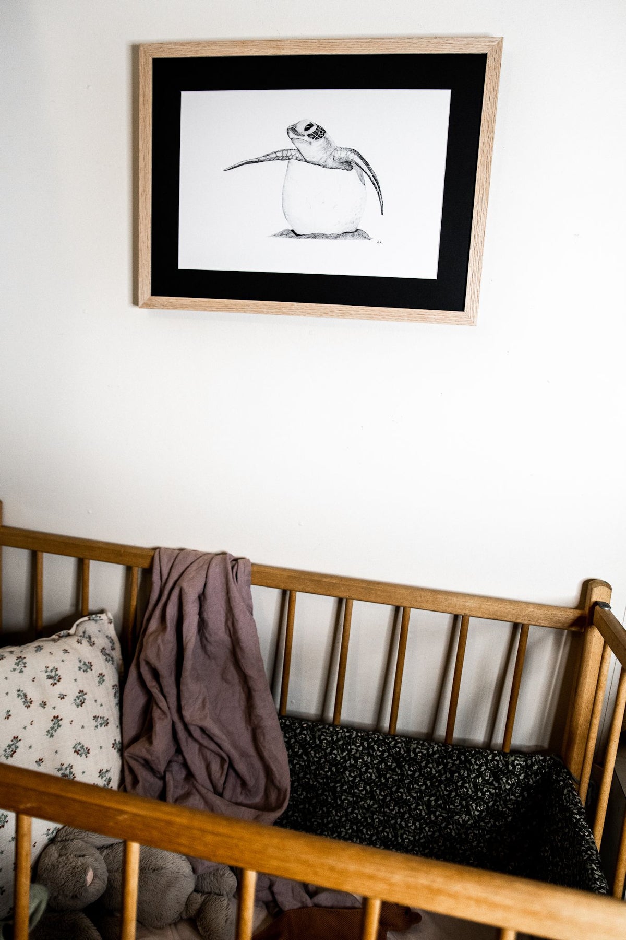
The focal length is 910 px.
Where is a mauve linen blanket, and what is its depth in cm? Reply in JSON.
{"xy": [203, 695], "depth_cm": 147.0}
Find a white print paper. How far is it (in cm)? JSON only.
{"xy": [257, 188], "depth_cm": 144.1}
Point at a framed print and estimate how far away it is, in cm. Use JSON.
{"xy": [315, 175], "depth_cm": 141.7}
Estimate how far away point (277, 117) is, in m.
1.418
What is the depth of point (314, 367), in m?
1.484
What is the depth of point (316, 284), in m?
1.441
